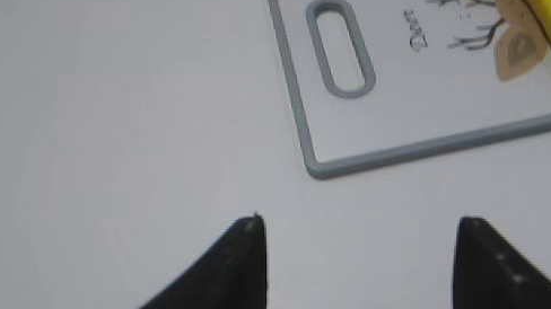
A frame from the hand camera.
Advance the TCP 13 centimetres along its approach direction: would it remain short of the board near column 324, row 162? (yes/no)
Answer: yes
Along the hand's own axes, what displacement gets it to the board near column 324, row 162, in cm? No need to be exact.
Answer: left: 2, down: 10, forward: 26
